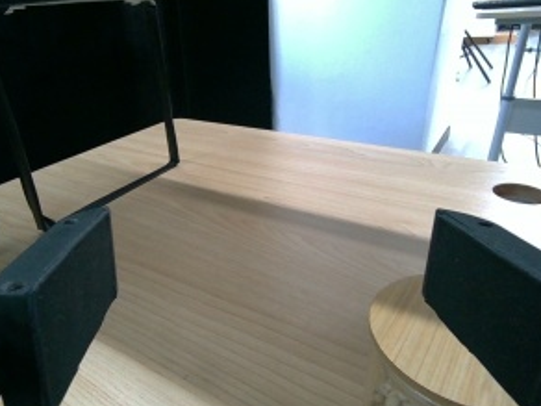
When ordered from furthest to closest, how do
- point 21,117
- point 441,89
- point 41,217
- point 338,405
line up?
point 441,89
point 21,117
point 41,217
point 338,405

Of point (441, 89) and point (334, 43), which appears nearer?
point (334, 43)

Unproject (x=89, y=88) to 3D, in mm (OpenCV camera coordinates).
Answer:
(-633, -402, 1358)

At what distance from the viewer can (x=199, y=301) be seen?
0.290 m

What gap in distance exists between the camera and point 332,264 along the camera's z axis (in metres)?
0.329

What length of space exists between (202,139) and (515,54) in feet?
4.851

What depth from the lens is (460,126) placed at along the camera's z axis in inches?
102.79

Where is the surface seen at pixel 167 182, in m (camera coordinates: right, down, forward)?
(-0.126, -0.025, 0.481)

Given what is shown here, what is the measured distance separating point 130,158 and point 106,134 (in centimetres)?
100.0

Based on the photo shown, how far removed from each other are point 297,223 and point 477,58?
4.118m

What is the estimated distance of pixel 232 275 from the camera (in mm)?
317

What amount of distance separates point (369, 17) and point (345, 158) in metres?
1.365

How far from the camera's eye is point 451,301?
0.305ft

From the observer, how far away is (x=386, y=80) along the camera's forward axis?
5.704 feet

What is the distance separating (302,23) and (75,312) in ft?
6.257

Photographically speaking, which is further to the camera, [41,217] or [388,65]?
[388,65]

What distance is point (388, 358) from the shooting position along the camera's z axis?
142mm

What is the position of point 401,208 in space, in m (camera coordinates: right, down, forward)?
(0.127, 0.006, 0.409)

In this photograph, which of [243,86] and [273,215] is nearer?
[273,215]

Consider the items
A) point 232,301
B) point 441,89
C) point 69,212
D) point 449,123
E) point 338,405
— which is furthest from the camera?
point 449,123

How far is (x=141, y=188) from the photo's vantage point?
0.468 m

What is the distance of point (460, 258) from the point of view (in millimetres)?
89

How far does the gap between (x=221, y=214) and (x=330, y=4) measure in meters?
1.582
